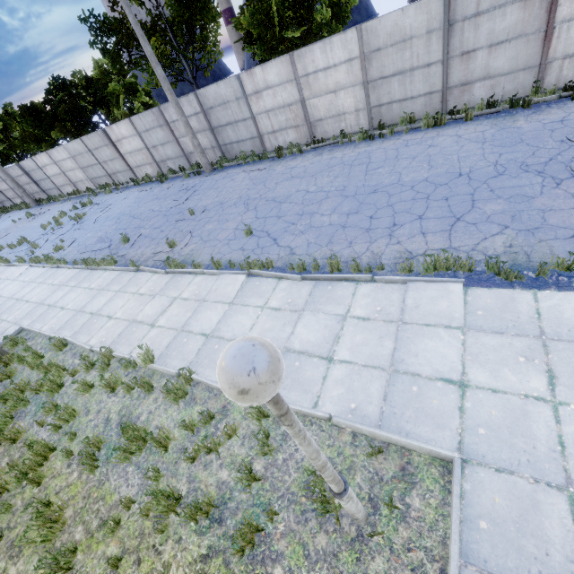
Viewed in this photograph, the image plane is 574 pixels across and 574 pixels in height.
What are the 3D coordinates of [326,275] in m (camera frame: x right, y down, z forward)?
(0.90, -0.26, 6.61)

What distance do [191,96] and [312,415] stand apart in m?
17.2

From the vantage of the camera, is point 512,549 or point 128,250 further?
point 128,250

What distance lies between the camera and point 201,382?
18.5 feet

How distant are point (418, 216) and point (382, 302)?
10.00 feet

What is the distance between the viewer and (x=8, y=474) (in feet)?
17.5

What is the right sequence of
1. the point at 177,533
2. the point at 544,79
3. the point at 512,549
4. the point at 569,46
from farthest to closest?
the point at 544,79
the point at 569,46
the point at 177,533
the point at 512,549

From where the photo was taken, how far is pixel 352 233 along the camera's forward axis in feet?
25.3

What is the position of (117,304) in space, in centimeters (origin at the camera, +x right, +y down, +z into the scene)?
(-534, 55, 906)

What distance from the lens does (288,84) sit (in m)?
13.1

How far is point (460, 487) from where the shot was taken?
11.0 feet

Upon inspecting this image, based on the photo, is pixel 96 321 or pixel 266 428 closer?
pixel 266 428

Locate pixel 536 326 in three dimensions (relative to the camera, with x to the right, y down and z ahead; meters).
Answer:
(3.82, 0.60, 4.39)

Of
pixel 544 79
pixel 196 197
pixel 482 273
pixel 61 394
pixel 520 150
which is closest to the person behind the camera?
pixel 482 273

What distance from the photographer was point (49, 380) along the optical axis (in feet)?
22.8

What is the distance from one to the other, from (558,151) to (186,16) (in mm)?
18805

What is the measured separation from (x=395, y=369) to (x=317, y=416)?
145cm

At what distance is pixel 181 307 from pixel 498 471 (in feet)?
23.4

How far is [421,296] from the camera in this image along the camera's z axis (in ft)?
17.8

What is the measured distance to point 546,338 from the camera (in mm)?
4219

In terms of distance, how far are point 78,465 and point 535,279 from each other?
880cm

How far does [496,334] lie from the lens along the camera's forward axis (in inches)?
177

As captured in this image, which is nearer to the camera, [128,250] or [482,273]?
[482,273]
